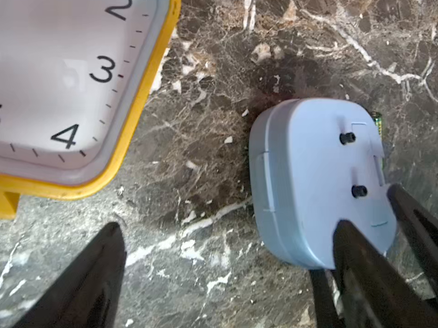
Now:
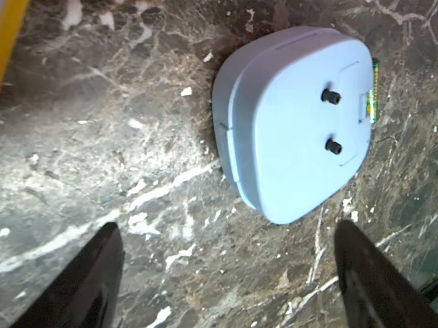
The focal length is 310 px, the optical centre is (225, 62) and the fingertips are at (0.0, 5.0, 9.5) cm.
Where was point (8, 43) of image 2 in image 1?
[138, 108]
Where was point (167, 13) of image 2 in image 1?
[217, 80]
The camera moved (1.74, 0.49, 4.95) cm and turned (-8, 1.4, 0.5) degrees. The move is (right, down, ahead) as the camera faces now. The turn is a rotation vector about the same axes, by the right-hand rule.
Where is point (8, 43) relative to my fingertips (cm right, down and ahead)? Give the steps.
In image 1: (138, 108)
Lens distortion: small
Corrected for the turn = (138, 108) rotated by (8, -1.4, -0.5) degrees = (131, 65)
Shift in x = 131 - 8 = 123 px
Pixels from centre = 131 - 225 = -94 px
Depth = (focal length · move right - pixels from centre · move ahead) / shift = (310 · 1.74 - (-94) · 4.95) / 123 = (539.4 - (-465.3)) / 123 = 1004.7 / 123 = 8.2 cm
Right of the camera = (x - centre x) · depth / focal length = (8 - 225) · 8.2 / 310 = -5.7 cm
Down from the camera = (y - centre y) · depth / focal length = (43 - 62) · 8.2 / 310 = -0.5 cm
Offset = (right, down, depth) - fingertips = (-5.7, -0.5, 8.2) - (0.0, 5.0, 9.5) = (-5.7, -5.5, -1.3) cm
Between the fingers? no
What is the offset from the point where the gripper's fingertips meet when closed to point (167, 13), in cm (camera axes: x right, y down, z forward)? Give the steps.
In image 1: (217, 80)
Lens distortion: small
Corrected for the turn = (217, 80) rotated by (8, -1.4, -0.5) degrees = (209, 37)
Shift in x = 209 - 167 = 42 px
Pixels from centre = 209 - 225 = -16 px
Depth = (focal length · move right - pixels from centre · move ahead) / shift = (310 · 1.74 - (-16) · 4.95) / 42 = (539.4 - (-79.2)) / 42 = 618.6 / 42 = 14.7 cm
Right of the camera = (x - centre x) · depth / focal length = (167 - 225) · 14.7 / 310 = -2.8 cm
Down from the camera = (y - centre y) · depth / focal length = (13 - 62) · 14.7 / 310 = -2.3 cm
Offset = (right, down, depth) - fingertips = (-2.8, -2.3, 14.7) - (0.0, 5.0, 9.5) = (-2.8, -7.3, 5.2) cm
Between the fingers? no
